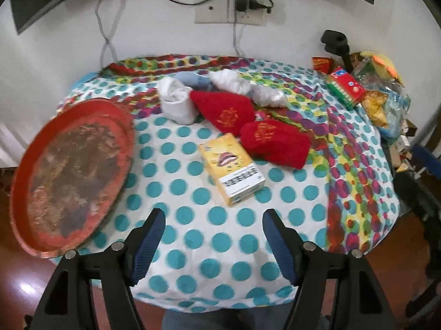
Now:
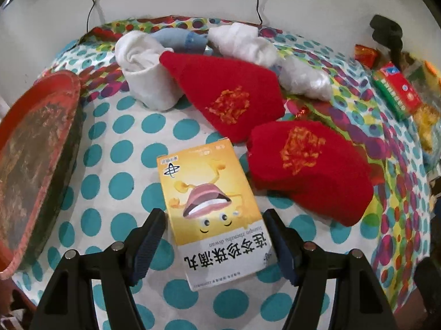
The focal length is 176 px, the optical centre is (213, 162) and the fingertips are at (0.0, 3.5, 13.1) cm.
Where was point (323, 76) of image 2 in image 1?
[280, 93]
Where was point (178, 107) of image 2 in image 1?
[196, 121]
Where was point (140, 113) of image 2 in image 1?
[173, 126]
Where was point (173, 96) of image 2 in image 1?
[193, 115]
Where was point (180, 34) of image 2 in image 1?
[194, 77]
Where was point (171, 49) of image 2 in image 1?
[191, 88]
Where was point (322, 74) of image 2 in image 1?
[279, 91]
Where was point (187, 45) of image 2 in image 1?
[198, 85]
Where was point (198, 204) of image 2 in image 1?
[224, 160]
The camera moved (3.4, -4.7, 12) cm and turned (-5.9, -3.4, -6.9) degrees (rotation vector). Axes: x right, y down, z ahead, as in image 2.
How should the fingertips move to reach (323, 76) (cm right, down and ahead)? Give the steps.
In image 1: (280, 93)
Lens distortion: too large to triangulate
Depth by eye ≈ 15.0 cm
Right of the camera ≈ 12.2 cm
Down from the camera ≈ -9.6 cm
Offset = (right, down, depth) - fingertips = (12.2, -9.6, 15.0) - (0.0, 3.5, 13.1) = (12.2, -13.1, 1.9) cm
Between the fingers? no
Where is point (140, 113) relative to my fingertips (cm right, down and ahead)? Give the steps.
In image 1: (173, 126)
Lens distortion: too large to triangulate
Depth by eye ≈ 16.5 cm
Right of the camera ≈ -7.5 cm
Down from the camera ≈ -5.1 cm
Offset = (right, down, depth) - fingertips = (-7.5, -5.1, 16.5) - (0.0, 3.5, 13.1) = (-7.5, -8.6, 3.4) cm
Between the fingers? no
